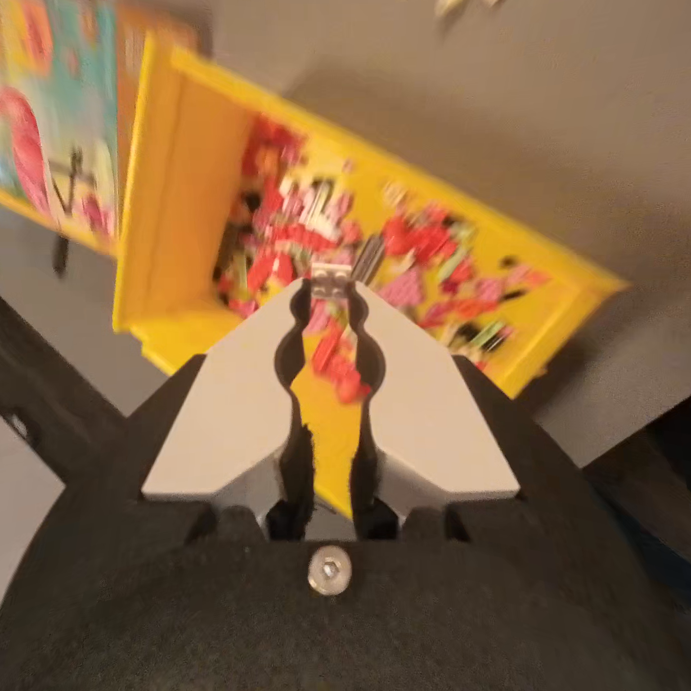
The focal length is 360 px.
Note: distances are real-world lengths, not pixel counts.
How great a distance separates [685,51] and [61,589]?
1.042 feet

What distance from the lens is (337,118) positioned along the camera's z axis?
0.27 metres

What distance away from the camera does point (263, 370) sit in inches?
3.55

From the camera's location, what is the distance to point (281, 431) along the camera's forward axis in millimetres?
76

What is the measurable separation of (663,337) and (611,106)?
145 millimetres

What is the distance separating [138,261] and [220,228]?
8.2 cm

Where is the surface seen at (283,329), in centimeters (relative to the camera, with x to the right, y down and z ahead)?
(-1.8, -0.5, 10.4)

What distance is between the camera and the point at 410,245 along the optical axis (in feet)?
0.88

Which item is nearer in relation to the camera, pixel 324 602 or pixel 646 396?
pixel 324 602

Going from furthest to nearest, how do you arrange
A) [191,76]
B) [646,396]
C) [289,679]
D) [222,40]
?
[222,40], [646,396], [191,76], [289,679]

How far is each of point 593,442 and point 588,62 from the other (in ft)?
0.82

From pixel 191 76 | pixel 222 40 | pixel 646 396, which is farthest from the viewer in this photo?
pixel 222 40

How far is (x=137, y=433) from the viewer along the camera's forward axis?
2.91 inches

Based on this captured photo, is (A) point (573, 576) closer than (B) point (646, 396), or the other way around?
(A) point (573, 576)

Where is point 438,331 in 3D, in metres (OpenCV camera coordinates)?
(0.074, -0.013, 0.293)

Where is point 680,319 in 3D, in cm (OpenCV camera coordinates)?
(20.7, -1.8, 23.0)

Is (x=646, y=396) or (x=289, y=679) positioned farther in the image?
(x=646, y=396)

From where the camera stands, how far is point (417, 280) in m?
0.28

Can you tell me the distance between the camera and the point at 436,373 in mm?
92

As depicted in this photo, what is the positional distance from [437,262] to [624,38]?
15.5 centimetres

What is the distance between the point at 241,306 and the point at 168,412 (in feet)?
0.99

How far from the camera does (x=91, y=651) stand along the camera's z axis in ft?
0.14

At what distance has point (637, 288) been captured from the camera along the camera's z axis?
23.3 cm
